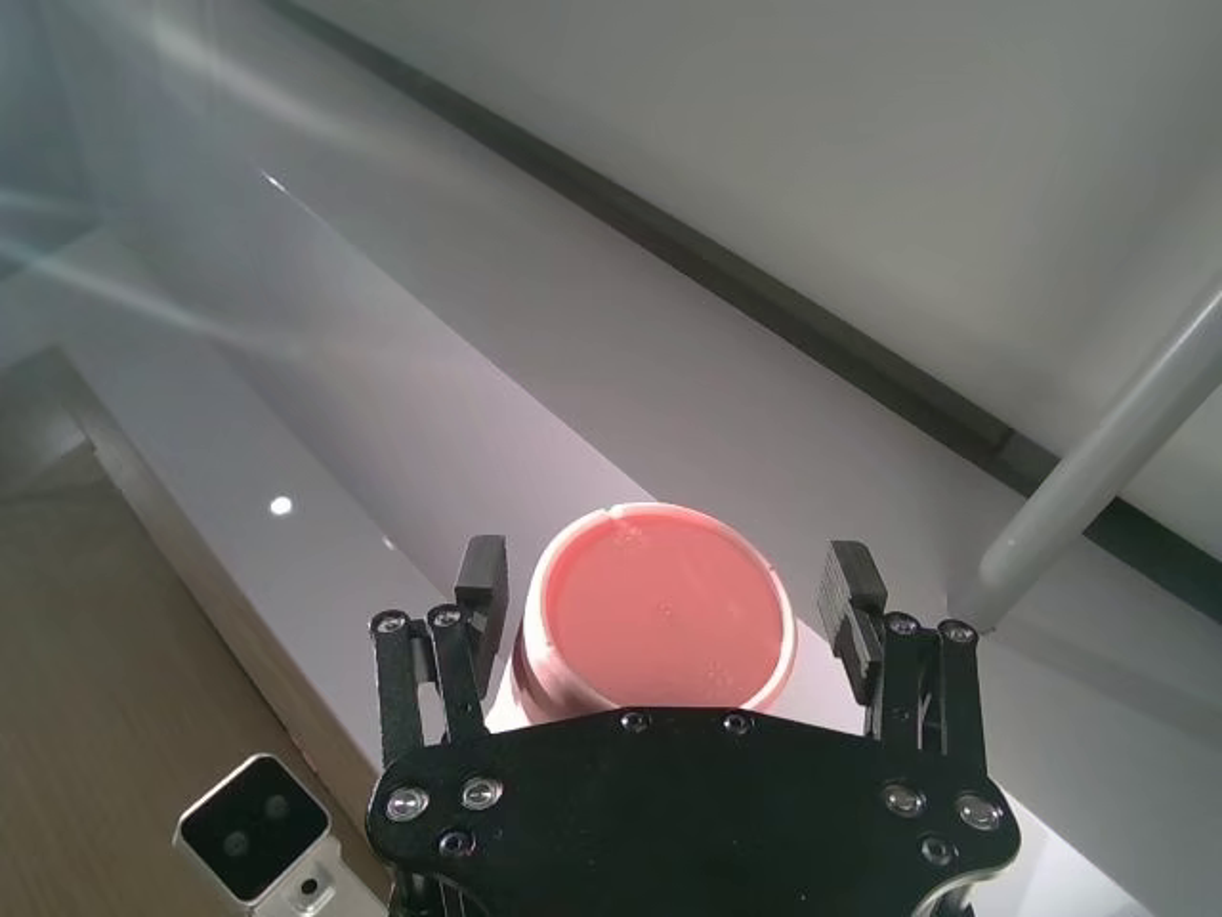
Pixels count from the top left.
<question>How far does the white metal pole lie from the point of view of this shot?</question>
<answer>512 mm</answer>
